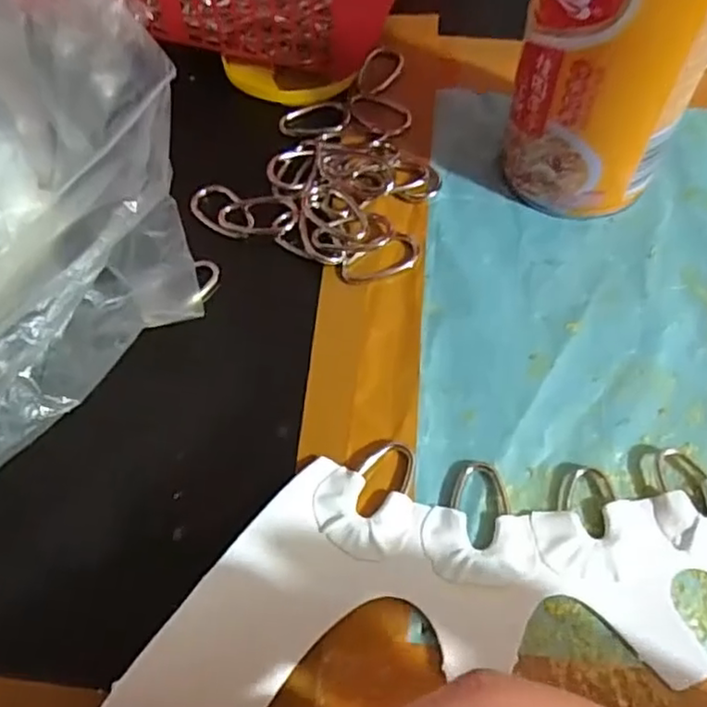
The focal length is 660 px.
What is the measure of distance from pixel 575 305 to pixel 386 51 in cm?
17.0

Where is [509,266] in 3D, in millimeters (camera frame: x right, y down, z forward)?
(63, -35, 267)

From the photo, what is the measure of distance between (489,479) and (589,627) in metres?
0.053

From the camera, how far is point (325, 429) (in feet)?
0.782

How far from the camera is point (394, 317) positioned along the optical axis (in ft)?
0.849

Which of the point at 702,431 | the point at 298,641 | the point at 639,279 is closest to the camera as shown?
the point at 298,641

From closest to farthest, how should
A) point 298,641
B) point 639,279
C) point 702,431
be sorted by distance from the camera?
point 298,641 → point 702,431 → point 639,279

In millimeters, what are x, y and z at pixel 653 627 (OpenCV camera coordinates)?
(90, 82, 198)

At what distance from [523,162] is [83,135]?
177mm

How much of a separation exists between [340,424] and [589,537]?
9.1 cm

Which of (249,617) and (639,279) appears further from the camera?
(639,279)

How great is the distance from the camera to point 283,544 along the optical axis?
0.696 ft

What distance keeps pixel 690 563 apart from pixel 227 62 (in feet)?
0.949

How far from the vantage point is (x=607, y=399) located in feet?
0.774

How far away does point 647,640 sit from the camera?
19.6 centimetres

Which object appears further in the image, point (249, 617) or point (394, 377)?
point (394, 377)

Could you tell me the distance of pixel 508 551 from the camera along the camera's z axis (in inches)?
8.22

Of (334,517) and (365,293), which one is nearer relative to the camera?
(334,517)

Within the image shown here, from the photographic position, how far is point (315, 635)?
0.202 metres

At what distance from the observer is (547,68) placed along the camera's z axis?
23.0 cm

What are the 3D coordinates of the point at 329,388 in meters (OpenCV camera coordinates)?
(-0.009, 0.013, 0.246)

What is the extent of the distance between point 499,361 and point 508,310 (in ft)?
0.077

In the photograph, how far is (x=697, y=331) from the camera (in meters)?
0.247
